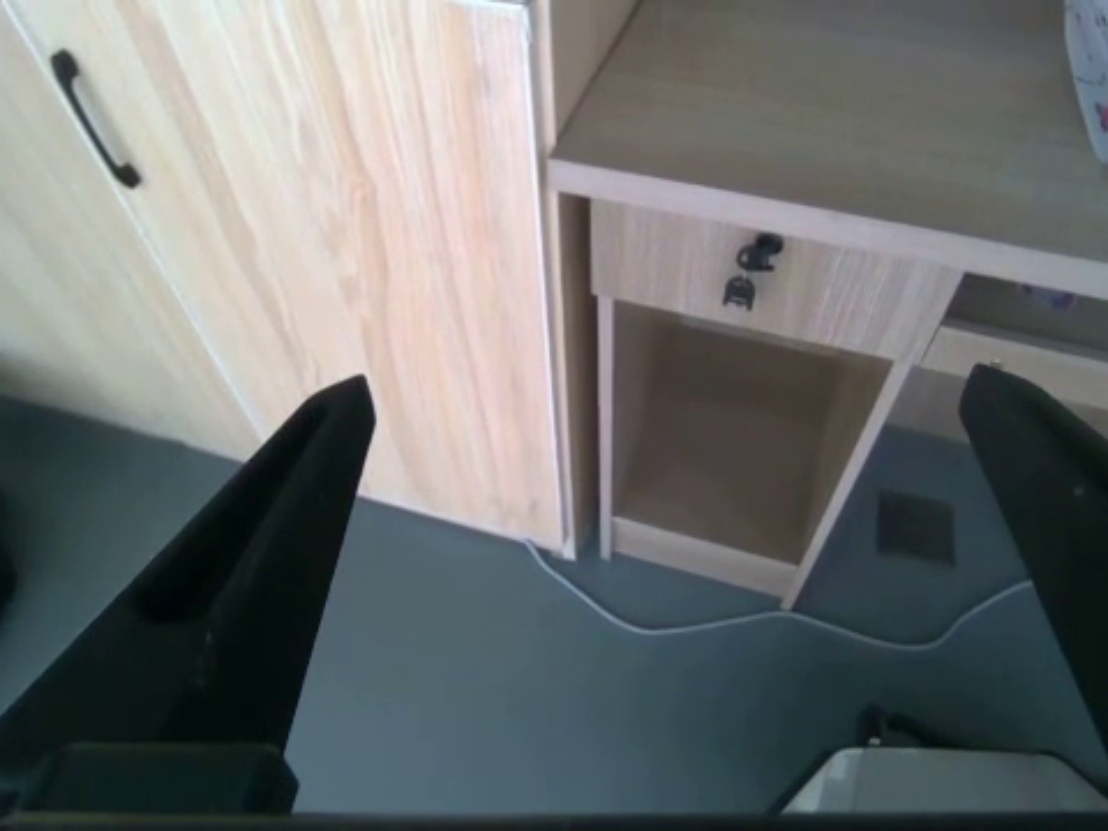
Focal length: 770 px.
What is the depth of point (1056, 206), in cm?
58.9
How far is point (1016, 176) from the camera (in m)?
0.611
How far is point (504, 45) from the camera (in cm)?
52.3
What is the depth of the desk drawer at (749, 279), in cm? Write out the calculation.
True size ≈ 29.6 cm
Endpoints: (594, 249), (941, 317)
Apparent size = √((941 − 594)² + (317 − 249)²) = 354 px
Distance from the camera = focal length × true size ÷ apparent size = 770 × 29.6 ÷ 354 = 64.4 cm
